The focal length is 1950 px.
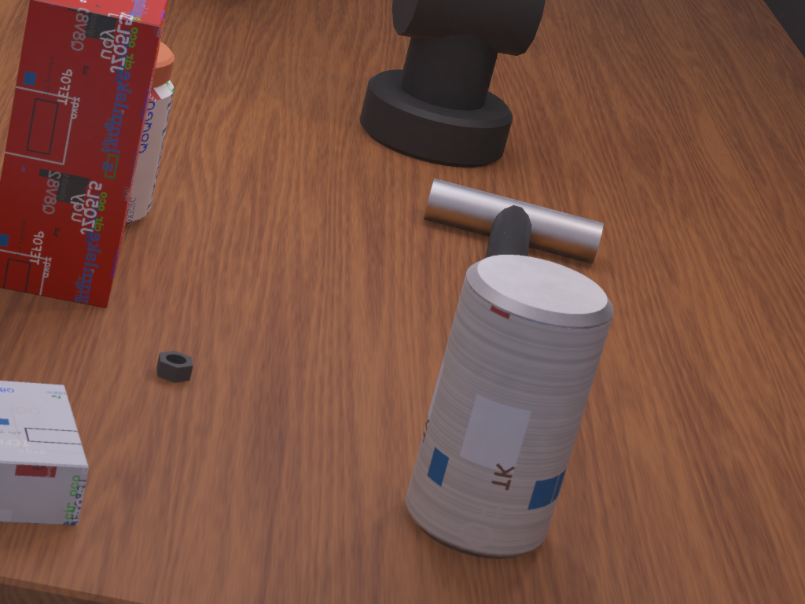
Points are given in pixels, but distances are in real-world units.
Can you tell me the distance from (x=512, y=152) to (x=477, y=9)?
134 millimetres

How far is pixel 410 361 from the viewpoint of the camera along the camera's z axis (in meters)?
1.034

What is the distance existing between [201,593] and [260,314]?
0.283m

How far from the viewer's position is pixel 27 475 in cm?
79.0

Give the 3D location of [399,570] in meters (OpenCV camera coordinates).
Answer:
(-0.001, 0.115, 0.836)

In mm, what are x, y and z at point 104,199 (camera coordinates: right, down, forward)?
(-150, -52, 981)

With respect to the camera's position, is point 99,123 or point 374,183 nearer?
point 99,123

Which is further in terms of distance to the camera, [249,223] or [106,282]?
[249,223]

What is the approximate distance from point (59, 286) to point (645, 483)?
31.3 cm

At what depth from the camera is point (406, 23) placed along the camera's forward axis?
4.325 feet

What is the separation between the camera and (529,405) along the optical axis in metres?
0.829

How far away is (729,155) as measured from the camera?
4.997 ft

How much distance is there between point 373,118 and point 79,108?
412mm

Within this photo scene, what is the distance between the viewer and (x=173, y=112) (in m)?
1.309

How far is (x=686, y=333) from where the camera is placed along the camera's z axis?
1.163 metres

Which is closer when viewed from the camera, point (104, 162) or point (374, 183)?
point (104, 162)

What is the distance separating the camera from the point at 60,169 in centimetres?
97.3
